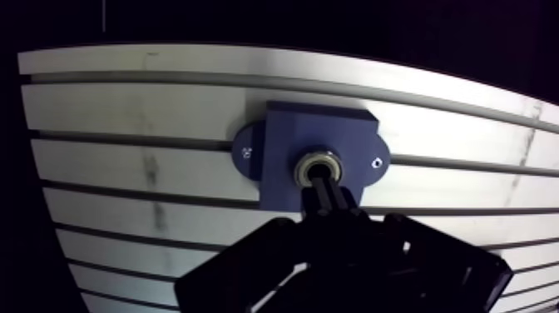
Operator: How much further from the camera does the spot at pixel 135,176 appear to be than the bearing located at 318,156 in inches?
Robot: 1.6 inches
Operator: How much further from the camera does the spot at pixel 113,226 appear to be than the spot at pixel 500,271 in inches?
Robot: 7.1 inches
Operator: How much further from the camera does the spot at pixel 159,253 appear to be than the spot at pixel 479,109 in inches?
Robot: 2.2 inches
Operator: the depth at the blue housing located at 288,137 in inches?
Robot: 8.2 inches
